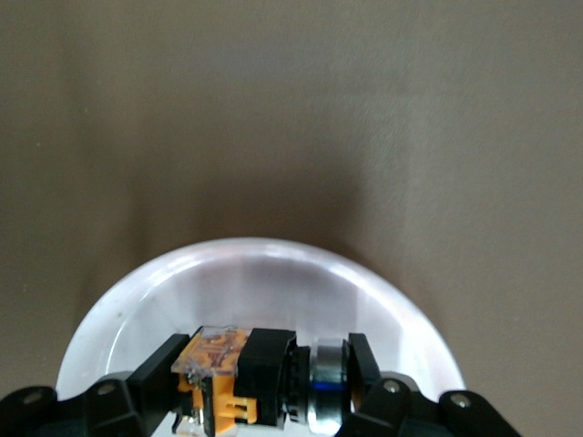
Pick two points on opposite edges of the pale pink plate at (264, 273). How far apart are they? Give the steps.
Actual span ≈ 14.7 cm
Opposite edges: (85, 318), (428, 319)
Span in pixels = √((428 - 85)² + (319 - 318)²) = 343 px
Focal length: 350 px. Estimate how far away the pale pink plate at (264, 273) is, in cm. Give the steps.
Distance from the camera = focal length · actual span / span in pixels = 350 · 14.7 / 343 = 15.0 cm
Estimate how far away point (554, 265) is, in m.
0.153
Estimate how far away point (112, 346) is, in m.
0.163
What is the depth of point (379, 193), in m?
0.153
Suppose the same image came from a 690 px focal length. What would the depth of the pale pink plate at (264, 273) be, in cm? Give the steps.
Distance from the camera = focal length · actual span / span in pixels = 690 · 14.7 / 343 = 29.6 cm
